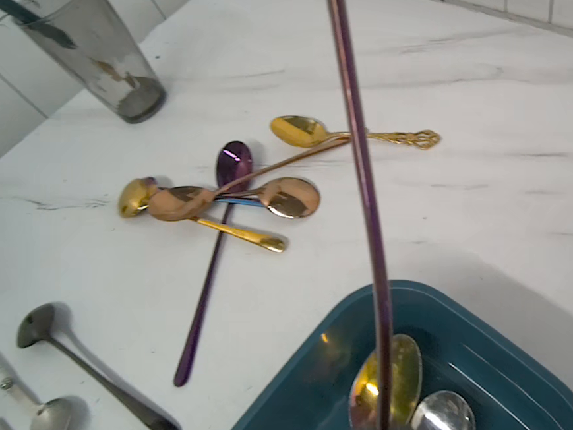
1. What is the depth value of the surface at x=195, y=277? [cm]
It's roughly 41.2 cm from the lens.
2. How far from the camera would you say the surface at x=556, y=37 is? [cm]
38.0 cm.
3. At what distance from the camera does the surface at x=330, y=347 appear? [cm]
27.0 cm, roughly.
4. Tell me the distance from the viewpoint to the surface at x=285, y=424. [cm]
Its depth is about 27.3 cm.
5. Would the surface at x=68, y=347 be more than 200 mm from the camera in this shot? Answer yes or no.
Yes.
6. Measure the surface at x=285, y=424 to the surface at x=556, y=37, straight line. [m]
Just about 0.393 m.
